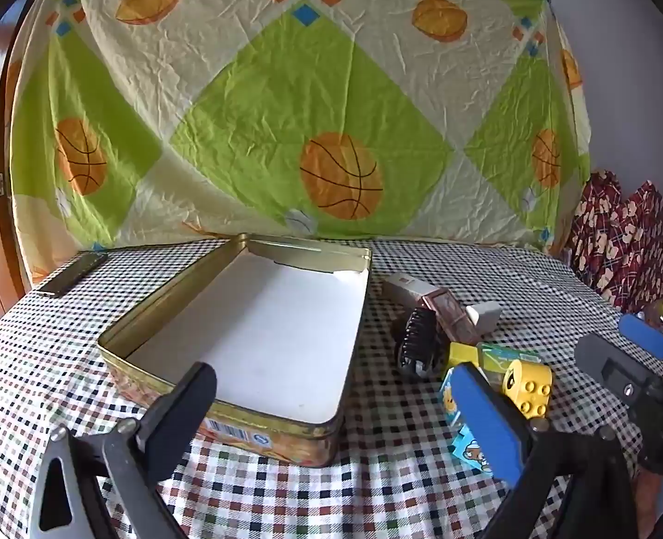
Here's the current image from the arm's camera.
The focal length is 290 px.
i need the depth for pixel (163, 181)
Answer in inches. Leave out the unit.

17.0

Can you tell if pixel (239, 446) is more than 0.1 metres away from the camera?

Yes

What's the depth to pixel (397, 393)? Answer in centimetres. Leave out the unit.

21.5

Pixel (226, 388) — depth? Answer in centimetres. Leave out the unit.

19.7

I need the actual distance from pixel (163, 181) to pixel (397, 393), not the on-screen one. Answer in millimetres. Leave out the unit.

495

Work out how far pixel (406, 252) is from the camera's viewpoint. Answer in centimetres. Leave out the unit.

53.0

